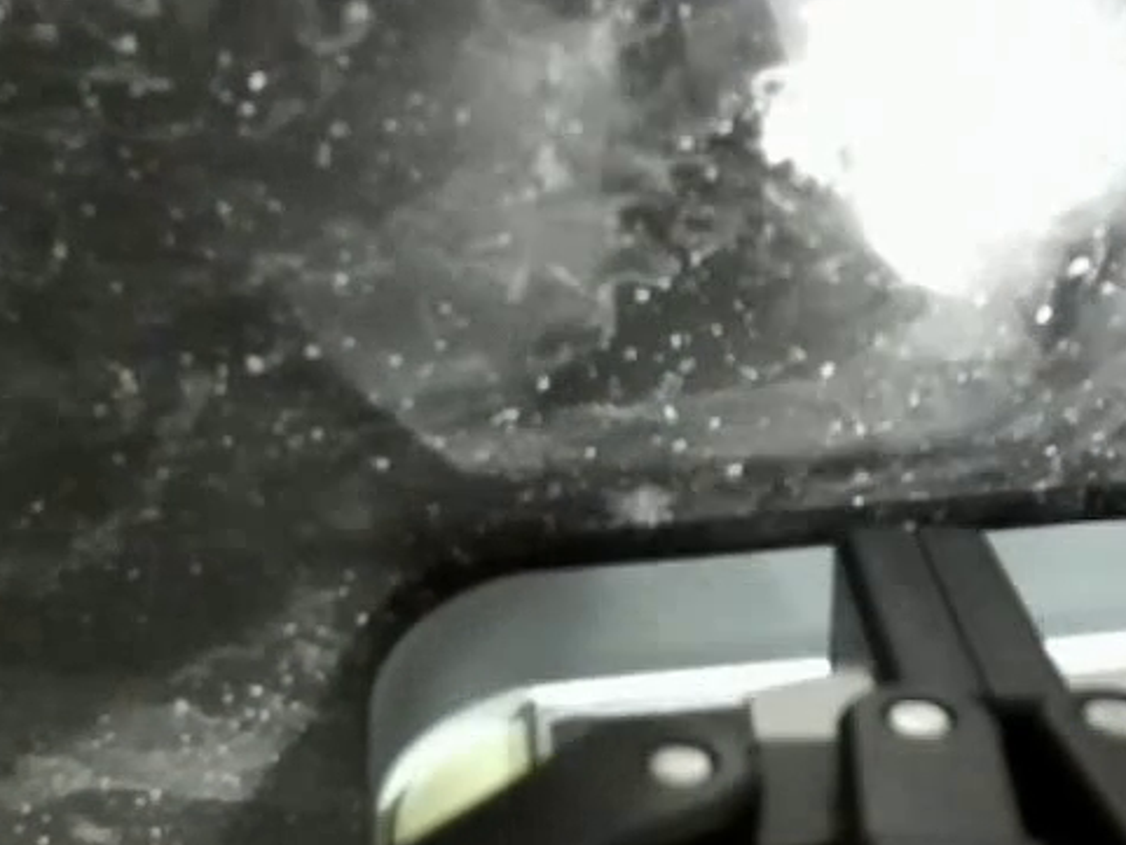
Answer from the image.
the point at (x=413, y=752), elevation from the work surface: 26 mm
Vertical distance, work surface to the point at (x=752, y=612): 17 mm
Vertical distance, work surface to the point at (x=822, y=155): 0 mm
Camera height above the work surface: 150 mm
